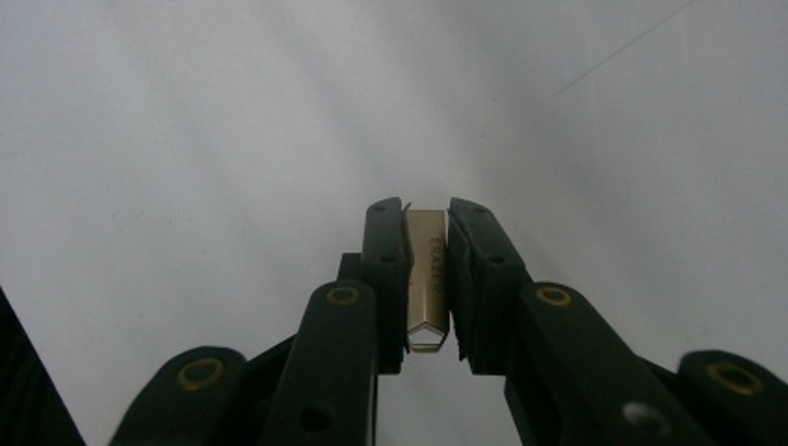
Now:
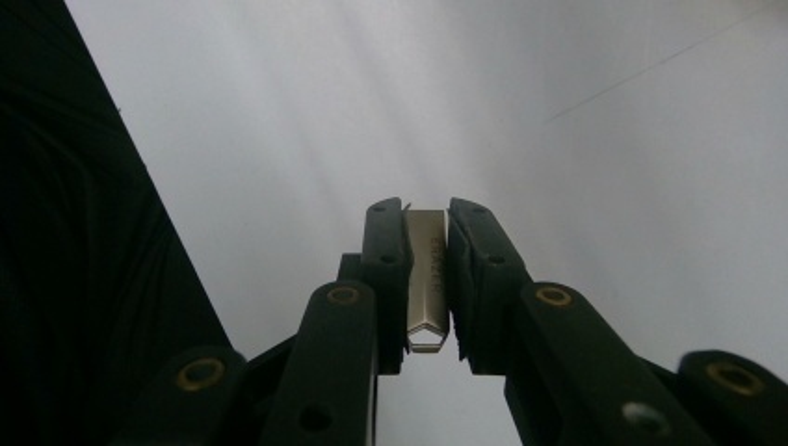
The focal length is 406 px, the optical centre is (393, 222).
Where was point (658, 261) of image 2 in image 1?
[760, 270]
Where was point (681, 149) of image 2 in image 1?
[752, 108]
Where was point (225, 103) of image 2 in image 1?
[93, 126]
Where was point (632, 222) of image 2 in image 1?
[708, 218]
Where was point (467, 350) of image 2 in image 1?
on the gripper
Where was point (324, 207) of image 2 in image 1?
[252, 259]
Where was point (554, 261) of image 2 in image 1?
[608, 292]
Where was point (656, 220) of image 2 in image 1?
[742, 211]
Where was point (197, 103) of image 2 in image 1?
[50, 131]
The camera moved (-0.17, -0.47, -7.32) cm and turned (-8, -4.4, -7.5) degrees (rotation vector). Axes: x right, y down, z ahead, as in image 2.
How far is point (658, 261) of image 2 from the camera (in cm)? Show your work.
Match in image 1: (760, 270)
Lens distortion: small
Corrected for the turn = (760, 270) rotated by (8, 4.4, 7.5) degrees = (808, 267)
Shift in x = 808 - 658 = 150 px
Pixels from centre = 808 - 393 = 415 px
Depth = (focal length * move right - pixels from centre * move ahead) / shift = (406 * (-0.17) - 415 * (-7.32)) / 150 = (-69.02 - (-3037.8)) / 150 = 2968.78 / 150 = 19.8 cm
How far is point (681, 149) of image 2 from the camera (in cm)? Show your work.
Match in image 1: (752, 108)
Lens distortion: small
Corrected for the turn = (752, 108) rotated by (8, 4.4, 7.5) degrees = (848, 90)
Shift in x = 848 - 681 = 167 px
Pixels from centre = 848 - 393 = 455 px
Depth = (focal length * move right - pixels from centre * move ahead) / shift = (406 * (-0.17) - 455 * (-7.32)) / 167 = (-69.02 - (-3330.6)) / 167 = 3261.58 / 167 = 19.5 cm
